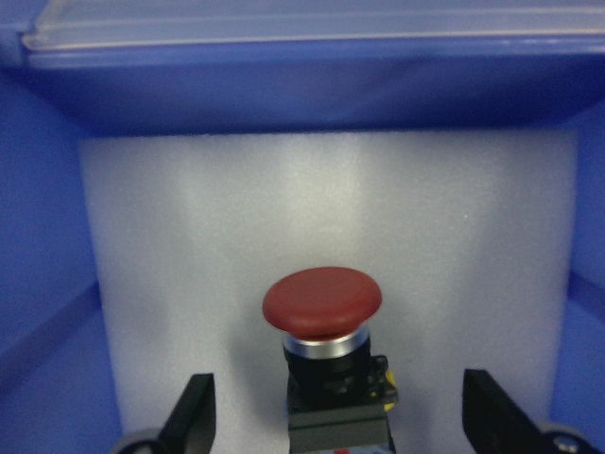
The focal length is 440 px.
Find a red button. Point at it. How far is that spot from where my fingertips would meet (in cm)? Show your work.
Where the fingertips would meet: pixel (336, 385), depth ≈ 16.0 cm
Red button: pixel (321, 304), depth ≈ 13.8 cm
Forward = object depth - fingertip depth = 13.8 - 16.0 = -2.2 cm
Right of the fingertips ≈ -0.6 cm
Down from the fingertips ≈ -3.4 cm
Distance = √(forward² + right² + down²) = √((-2.2)² + (-0.6)² + (-3.4)²) = 4.1 cm
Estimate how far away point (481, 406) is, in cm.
13.1
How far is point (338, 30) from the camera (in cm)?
10.9
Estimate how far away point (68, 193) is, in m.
0.143
